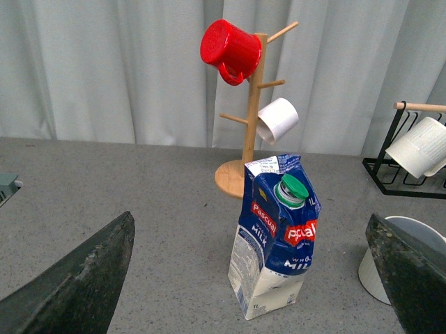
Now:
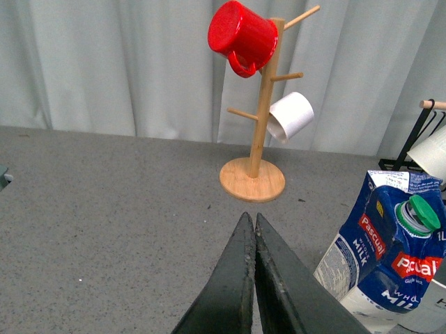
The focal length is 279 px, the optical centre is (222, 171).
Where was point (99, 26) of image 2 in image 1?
[101, 43]
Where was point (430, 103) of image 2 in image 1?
[402, 104]
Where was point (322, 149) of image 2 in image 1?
[310, 150]
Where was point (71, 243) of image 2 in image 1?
[80, 239]
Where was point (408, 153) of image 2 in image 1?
[387, 151]
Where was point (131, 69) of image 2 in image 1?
[130, 81]
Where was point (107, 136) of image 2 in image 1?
[109, 143]
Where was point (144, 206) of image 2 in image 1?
[146, 205]
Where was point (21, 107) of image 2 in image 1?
[27, 119]
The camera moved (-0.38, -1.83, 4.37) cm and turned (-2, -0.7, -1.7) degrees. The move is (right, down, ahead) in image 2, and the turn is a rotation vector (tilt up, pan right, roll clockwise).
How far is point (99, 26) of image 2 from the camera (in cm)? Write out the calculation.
Same point in image 1: (101, 43)
Lens distortion: small
With the camera's turn undone = (101, 43) rotated by (2, 0.7, 1.7) degrees = (107, 28)
Disparity in x = 107 − 99 = 8 px, too small to triangulate
Depth ≈ 52.3 cm
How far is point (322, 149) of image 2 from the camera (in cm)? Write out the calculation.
Same point in image 1: (310, 150)
Lens distortion: small
With the camera's turn undone = (310, 150) rotated by (2, 0.7, 1.7) degrees = (315, 143)
Disparity in x = 315 − 322 = -7 px, too small to triangulate
Depth ≈ 66.9 cm
